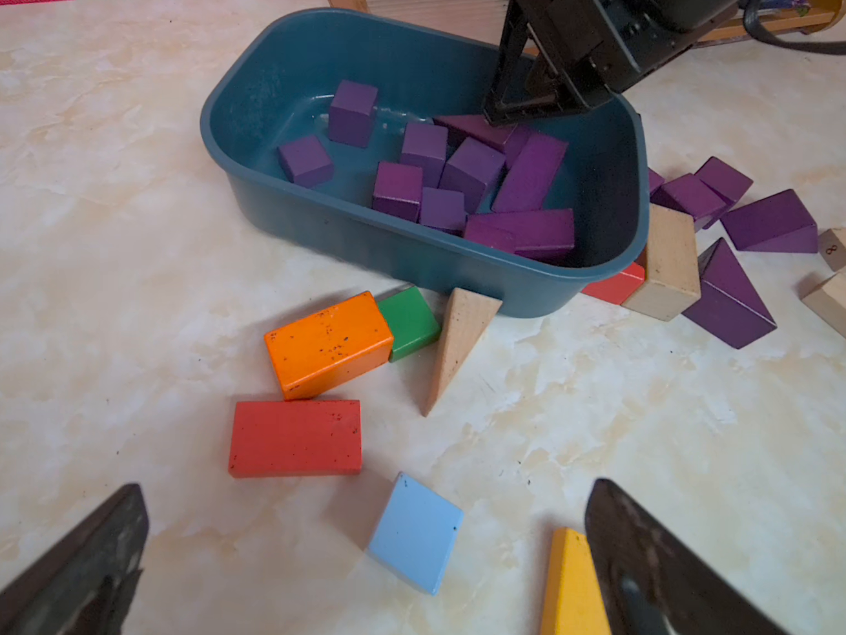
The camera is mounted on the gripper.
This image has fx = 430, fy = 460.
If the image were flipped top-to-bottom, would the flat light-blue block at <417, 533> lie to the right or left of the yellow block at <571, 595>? left
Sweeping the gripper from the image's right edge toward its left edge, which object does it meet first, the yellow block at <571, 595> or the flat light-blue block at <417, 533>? the yellow block
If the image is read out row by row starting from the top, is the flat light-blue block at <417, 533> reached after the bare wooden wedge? yes
